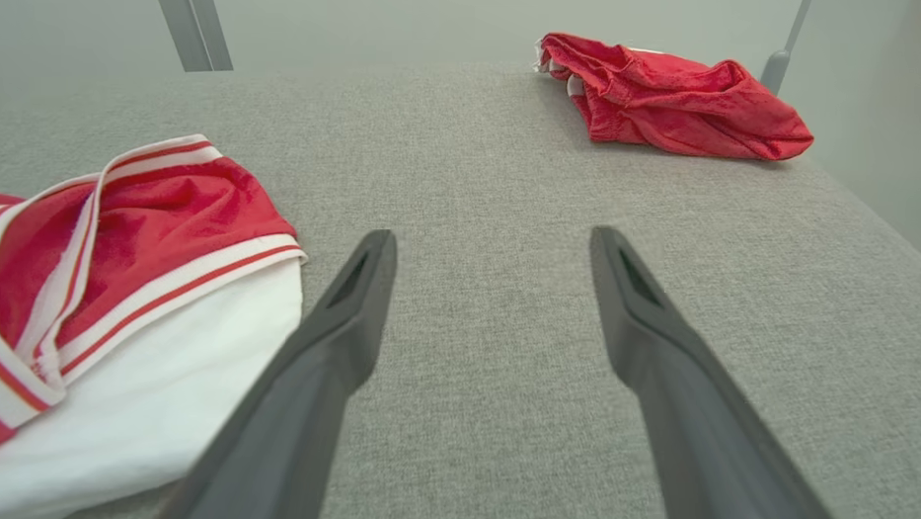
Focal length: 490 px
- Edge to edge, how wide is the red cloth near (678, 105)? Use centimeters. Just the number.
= 5.9
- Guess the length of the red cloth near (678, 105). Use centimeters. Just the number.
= 16.0
